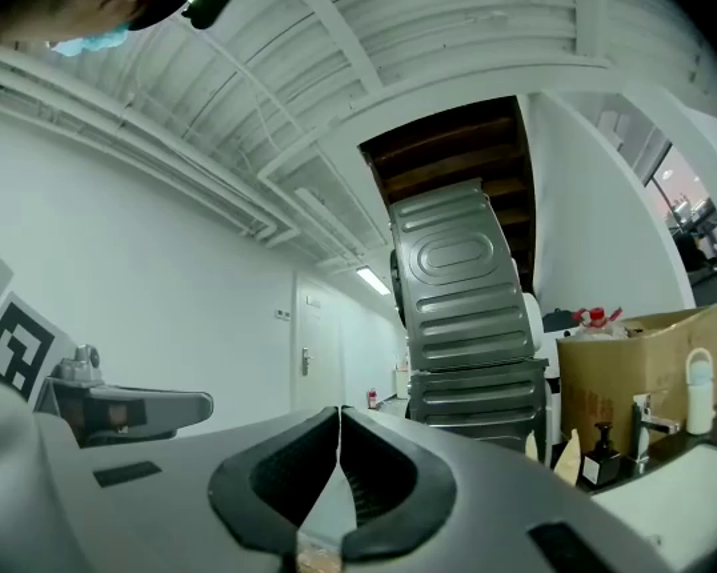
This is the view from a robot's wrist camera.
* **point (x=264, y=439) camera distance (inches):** 2.4
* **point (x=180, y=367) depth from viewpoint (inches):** 40.5
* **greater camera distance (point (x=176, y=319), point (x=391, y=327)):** point (x=391, y=327)
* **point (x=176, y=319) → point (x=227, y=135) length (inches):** 56.9
